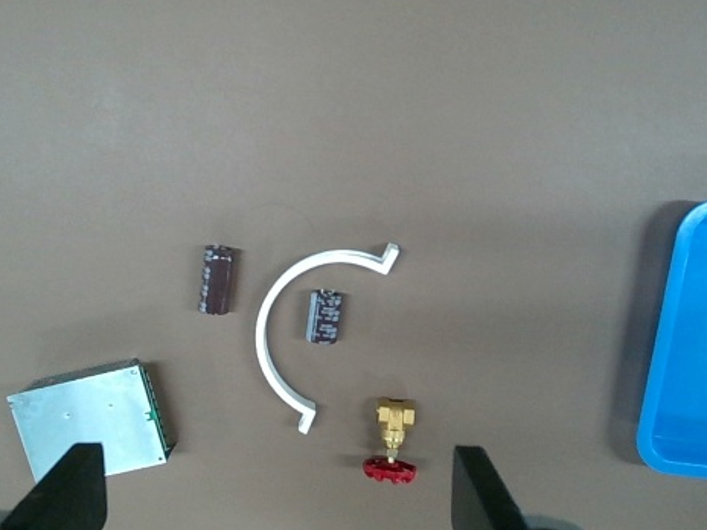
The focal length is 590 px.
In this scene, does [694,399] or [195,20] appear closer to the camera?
[195,20]

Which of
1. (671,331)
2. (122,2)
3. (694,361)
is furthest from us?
(694,361)

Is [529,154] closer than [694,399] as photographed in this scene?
Yes

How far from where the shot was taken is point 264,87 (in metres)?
0.541

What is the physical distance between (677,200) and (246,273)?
41.6 centimetres

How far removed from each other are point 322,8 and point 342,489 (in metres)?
0.468

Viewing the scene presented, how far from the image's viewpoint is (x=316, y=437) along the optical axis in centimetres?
59.3

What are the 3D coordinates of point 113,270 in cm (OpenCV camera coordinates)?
(-23.3, 0.5, 55.8)

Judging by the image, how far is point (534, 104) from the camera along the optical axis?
0.557 m

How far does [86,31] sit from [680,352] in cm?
64.5

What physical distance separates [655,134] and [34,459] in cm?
66.1

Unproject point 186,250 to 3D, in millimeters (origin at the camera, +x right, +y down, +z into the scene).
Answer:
(-161, -14, 559)

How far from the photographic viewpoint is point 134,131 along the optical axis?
0.540 meters

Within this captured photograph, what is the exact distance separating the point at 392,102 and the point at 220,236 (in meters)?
0.205

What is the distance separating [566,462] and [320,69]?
0.456m

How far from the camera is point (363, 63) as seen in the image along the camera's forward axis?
54.3 cm

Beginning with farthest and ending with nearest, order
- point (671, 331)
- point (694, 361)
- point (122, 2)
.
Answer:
1. point (694, 361)
2. point (671, 331)
3. point (122, 2)

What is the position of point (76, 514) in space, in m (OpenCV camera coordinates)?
(-0.063, 0.057, 0.131)

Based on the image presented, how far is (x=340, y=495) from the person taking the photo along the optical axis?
0.603 metres

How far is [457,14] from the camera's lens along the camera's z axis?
1.776ft

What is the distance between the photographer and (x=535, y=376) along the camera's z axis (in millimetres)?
595

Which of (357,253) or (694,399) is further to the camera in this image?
(694,399)

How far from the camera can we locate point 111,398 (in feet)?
1.764
